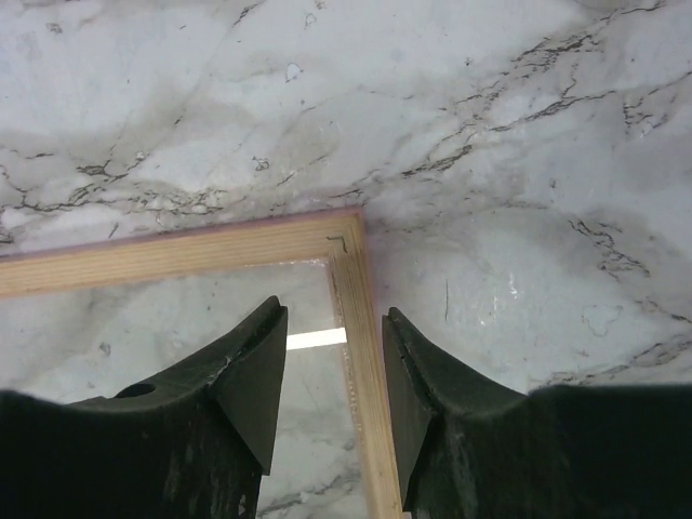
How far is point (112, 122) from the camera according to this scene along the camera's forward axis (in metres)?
0.190

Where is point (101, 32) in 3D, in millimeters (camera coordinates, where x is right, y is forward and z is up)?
(-107, 180, 99)

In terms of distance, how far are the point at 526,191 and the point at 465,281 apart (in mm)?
46

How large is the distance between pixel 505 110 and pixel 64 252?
21.7 cm

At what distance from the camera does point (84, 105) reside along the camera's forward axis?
18.9 cm

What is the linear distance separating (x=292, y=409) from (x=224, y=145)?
0.440ft

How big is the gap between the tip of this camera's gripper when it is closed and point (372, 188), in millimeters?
65

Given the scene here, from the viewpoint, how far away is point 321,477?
0.228 metres

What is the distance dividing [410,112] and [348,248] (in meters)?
0.064

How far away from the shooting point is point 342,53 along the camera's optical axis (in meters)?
0.172

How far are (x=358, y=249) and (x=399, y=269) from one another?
0.021 m

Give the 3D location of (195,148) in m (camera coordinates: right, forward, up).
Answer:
(-0.069, 0.189, 0.051)

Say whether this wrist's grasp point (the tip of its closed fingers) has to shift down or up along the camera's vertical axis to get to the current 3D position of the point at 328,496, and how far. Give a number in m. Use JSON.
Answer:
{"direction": "down", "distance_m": 0.109}

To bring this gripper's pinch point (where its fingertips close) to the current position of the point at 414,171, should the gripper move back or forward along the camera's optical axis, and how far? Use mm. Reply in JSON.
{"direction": "forward", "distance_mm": 32}

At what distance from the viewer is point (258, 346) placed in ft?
0.353

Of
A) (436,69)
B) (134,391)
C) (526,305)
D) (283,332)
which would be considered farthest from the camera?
(526,305)

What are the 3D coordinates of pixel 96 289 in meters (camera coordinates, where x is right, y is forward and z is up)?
(-0.128, 0.212, -0.013)

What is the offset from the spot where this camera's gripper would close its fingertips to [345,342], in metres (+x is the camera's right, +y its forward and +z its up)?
(0.004, 0.057, -0.019)

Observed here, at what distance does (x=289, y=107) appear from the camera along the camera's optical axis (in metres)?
0.180

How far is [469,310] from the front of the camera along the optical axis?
19.5cm

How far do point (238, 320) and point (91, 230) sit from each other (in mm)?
84

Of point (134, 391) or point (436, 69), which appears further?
point (436, 69)

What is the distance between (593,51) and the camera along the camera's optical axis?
16.3 cm

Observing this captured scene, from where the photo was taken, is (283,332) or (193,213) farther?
(193,213)

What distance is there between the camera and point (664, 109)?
0.543ft

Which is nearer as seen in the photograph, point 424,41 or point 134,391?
point 134,391

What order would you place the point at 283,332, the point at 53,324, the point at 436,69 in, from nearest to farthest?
the point at 283,332 < the point at 436,69 < the point at 53,324
